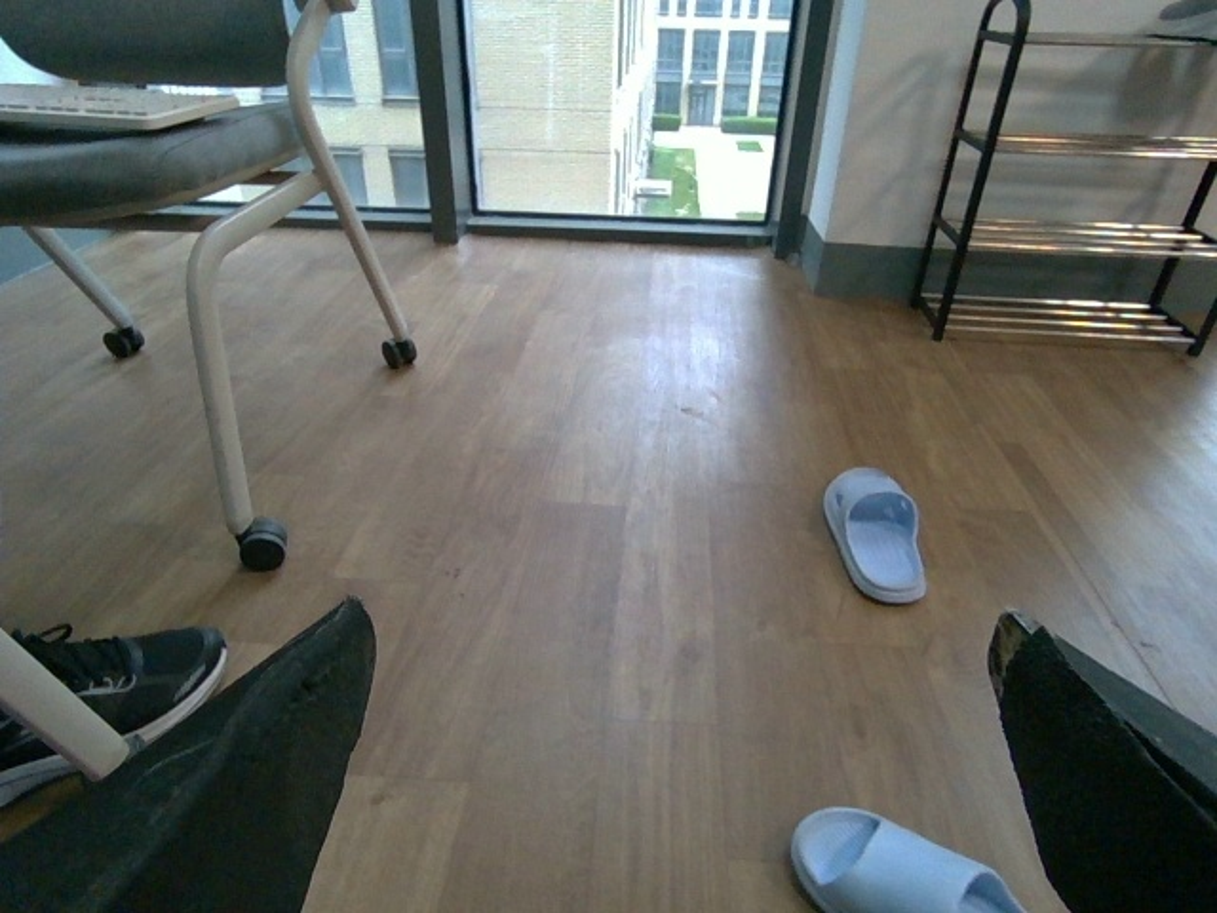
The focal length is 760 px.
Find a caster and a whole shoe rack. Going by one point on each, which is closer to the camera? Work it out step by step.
Caster: at (263, 543), depth ≈ 83.2 cm
Whole shoe rack: at (1143, 322), depth ≈ 152.4 cm
Compare the depths: 83.2 < 152.4
Closer to the camera: caster
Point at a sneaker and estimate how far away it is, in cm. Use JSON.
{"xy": [141, 683], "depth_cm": 66.7}
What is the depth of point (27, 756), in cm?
61.0
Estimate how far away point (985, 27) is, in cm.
135.3
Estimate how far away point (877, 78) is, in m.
1.446
